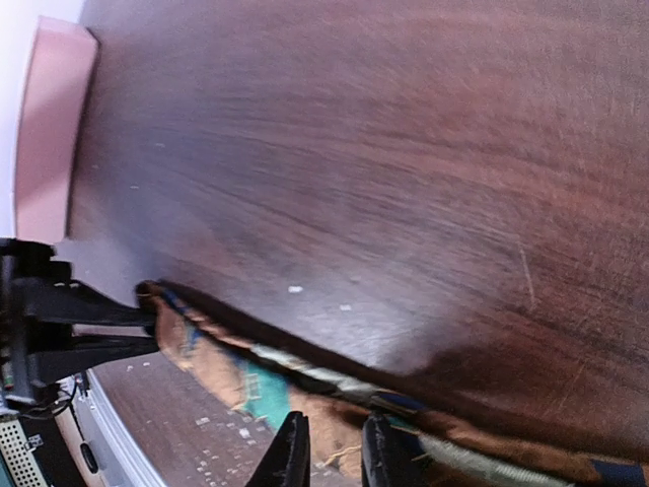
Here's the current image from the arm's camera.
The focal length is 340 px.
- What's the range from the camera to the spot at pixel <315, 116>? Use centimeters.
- 10.9 cm
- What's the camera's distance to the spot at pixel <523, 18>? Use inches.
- 2.6 in
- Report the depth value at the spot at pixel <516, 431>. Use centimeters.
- 7.5 cm
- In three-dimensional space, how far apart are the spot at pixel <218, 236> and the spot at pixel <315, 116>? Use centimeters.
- 7.1 cm
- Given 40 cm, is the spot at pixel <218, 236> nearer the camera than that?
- Yes
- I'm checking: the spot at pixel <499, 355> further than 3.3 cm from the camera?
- Yes
